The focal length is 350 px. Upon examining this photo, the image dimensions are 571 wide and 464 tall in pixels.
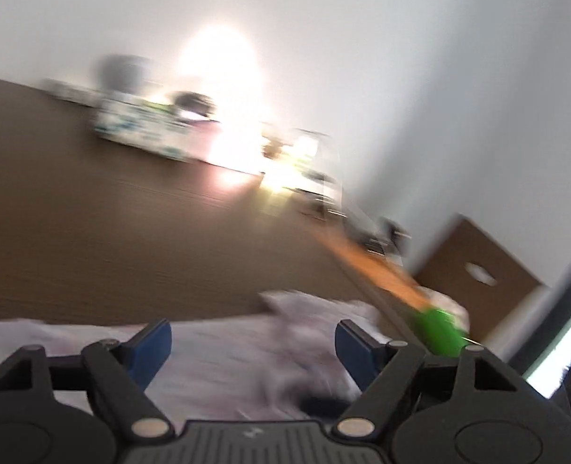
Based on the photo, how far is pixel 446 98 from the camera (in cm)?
106.0

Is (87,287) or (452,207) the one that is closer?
(87,287)

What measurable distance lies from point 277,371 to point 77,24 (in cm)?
70.2

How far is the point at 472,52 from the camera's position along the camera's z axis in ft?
3.258

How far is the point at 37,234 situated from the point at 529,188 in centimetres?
145.4

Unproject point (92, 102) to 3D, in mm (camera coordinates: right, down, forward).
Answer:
(-377, -263, 582)

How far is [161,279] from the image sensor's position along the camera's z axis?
0.277 meters

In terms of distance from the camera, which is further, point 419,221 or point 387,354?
point 419,221

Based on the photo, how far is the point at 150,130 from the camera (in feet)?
1.615

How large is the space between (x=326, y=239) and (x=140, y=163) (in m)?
0.347

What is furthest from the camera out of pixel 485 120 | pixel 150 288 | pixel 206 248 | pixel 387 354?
pixel 485 120

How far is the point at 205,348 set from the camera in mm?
226

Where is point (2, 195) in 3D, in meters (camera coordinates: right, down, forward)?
(-0.252, -0.036, 0.235)

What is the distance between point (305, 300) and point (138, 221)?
18.7 centimetres

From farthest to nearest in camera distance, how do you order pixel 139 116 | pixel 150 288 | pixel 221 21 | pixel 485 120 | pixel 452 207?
pixel 452 207 > pixel 485 120 > pixel 221 21 > pixel 139 116 > pixel 150 288

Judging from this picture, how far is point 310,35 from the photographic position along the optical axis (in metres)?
0.750

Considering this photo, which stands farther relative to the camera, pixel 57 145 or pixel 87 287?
pixel 57 145

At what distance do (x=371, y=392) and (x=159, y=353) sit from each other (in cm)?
8.2

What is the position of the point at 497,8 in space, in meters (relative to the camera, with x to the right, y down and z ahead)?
(0.817, -0.835, 0.927)

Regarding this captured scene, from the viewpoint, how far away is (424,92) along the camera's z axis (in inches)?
39.50

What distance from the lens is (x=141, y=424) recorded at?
57mm

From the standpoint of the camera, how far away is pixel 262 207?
1.949 ft

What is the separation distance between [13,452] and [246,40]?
0.809 metres
